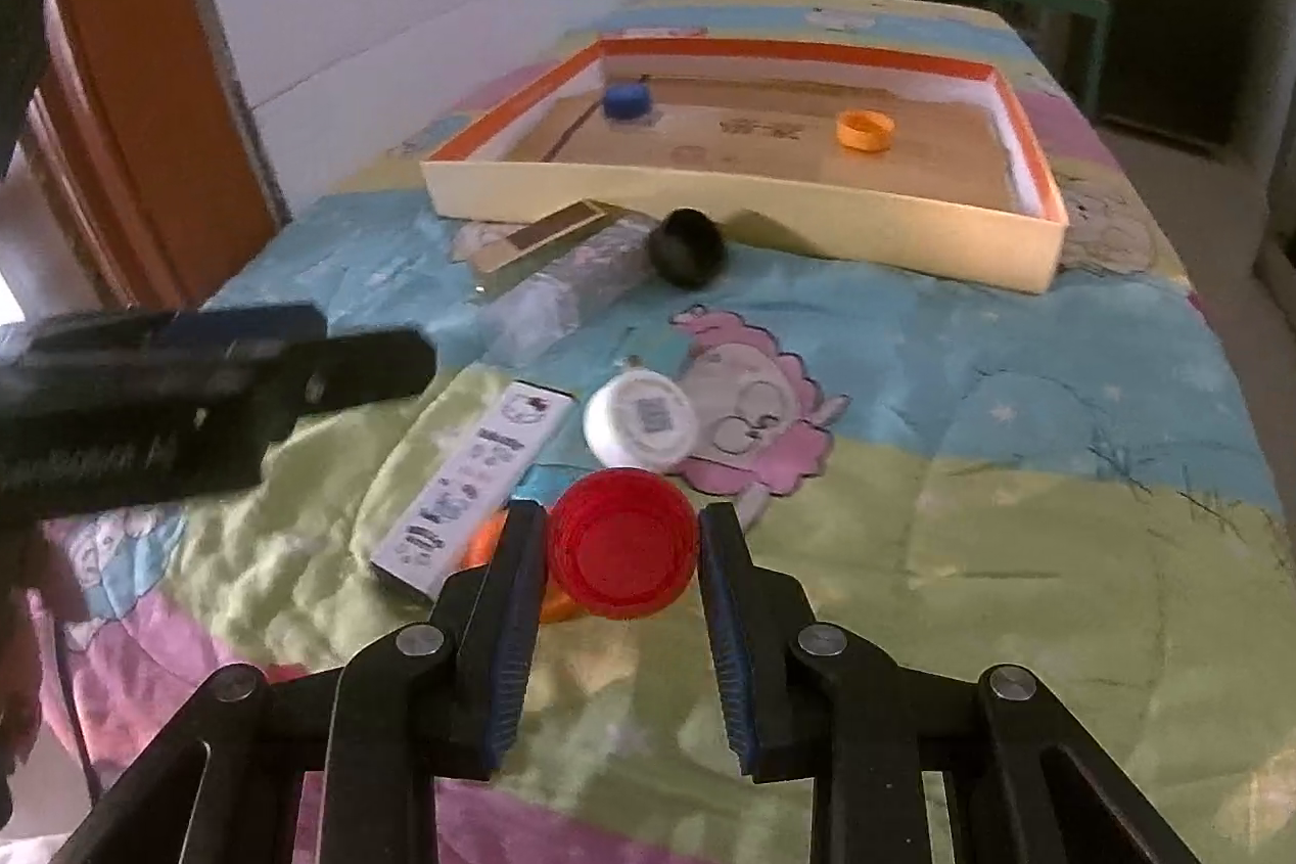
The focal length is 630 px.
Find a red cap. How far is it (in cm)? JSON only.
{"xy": [625, 530], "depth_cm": 12.0}
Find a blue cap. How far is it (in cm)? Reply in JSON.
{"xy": [625, 100], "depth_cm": 35.9}
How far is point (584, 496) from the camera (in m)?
0.122
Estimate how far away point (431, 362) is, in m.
0.153
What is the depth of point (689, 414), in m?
0.180
